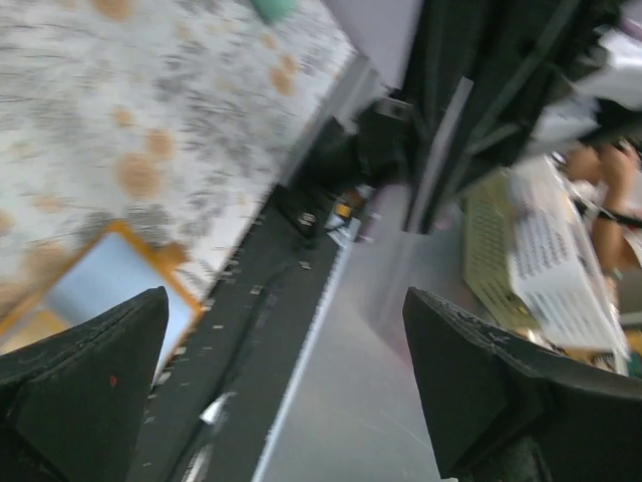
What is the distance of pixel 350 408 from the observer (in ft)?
1.56

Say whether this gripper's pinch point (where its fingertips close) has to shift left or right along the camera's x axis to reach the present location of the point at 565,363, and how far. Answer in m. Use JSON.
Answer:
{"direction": "right", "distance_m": 0.060}

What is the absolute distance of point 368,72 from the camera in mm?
745

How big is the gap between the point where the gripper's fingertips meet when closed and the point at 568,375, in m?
0.09

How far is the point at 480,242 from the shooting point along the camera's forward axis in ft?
2.72

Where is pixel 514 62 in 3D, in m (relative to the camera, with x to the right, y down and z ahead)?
(0.075, -0.069, 0.172)

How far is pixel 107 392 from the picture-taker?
97 millimetres

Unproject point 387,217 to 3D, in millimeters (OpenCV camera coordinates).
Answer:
(98, -35, 655)

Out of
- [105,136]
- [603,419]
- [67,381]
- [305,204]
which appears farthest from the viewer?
[305,204]

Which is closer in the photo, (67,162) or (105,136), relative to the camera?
(67,162)

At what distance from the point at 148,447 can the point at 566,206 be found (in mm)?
730

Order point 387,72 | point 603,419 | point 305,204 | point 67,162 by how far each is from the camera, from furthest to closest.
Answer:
point 387,72 > point 305,204 > point 67,162 > point 603,419

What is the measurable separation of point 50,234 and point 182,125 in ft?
0.55

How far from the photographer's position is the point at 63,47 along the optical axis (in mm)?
335

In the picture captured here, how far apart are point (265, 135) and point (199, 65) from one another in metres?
0.10

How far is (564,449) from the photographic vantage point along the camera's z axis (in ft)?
0.21

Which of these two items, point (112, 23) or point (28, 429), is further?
point (112, 23)

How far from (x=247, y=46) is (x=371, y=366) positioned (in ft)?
1.36

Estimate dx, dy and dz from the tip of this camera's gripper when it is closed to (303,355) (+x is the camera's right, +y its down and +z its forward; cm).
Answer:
(-0.7, 9.8, 29.5)

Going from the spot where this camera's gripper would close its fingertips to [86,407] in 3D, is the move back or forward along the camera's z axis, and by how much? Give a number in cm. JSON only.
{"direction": "back", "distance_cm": 6.2}

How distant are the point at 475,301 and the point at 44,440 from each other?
2.713ft

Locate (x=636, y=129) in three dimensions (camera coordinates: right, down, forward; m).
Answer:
(0.335, -0.119, 0.478)

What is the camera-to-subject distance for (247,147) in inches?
18.41

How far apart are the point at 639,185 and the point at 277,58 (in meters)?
1.22

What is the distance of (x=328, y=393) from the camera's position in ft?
1.50

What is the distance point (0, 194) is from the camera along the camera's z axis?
0.894 ft

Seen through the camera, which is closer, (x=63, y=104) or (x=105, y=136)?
(x=63, y=104)
